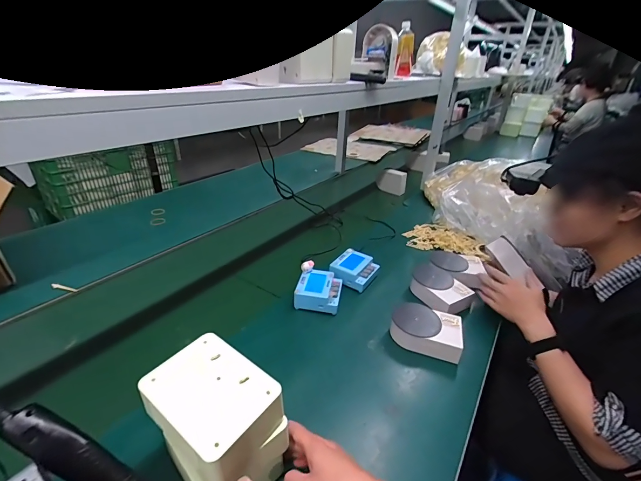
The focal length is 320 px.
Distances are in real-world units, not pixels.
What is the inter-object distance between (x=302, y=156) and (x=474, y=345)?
1392mm

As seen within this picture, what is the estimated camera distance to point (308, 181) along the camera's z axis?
1523mm

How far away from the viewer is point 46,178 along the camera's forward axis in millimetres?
1629

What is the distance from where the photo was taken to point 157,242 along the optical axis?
1.099m

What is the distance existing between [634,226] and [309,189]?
3.626 feet

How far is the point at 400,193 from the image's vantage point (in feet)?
4.593

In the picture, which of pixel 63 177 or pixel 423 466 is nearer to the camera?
pixel 423 466

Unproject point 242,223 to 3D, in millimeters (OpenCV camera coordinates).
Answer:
(-264, -58, 1085)

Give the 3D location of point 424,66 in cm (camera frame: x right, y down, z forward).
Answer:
(47.0, -79.0, 144.9)

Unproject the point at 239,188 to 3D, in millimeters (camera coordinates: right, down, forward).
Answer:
(-300, -194, 1191)

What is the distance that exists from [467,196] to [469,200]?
16 millimetres

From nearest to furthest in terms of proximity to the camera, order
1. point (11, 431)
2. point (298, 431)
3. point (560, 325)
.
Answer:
point (11, 431) → point (298, 431) → point (560, 325)

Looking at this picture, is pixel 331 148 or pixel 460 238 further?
pixel 331 148

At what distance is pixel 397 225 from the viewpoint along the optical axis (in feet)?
4.224

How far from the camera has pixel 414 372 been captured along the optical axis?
60.5 cm

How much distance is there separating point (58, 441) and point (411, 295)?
68.2 cm

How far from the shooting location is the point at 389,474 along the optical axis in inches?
18.12

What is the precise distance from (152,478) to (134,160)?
173.7cm

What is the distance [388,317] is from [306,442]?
381 millimetres

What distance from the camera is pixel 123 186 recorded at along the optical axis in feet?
5.884

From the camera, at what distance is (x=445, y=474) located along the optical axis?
440 millimetres

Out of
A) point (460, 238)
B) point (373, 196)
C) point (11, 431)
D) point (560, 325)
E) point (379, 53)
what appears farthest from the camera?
point (373, 196)
